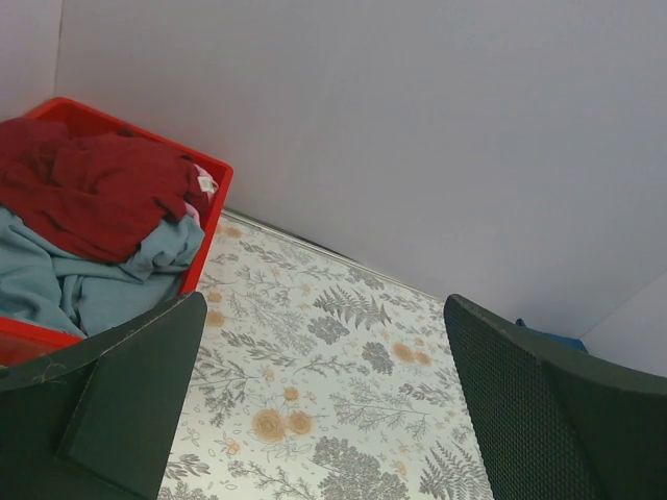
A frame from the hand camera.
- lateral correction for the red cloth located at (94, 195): Left
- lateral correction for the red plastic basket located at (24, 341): Left
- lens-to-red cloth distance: 47.6 cm
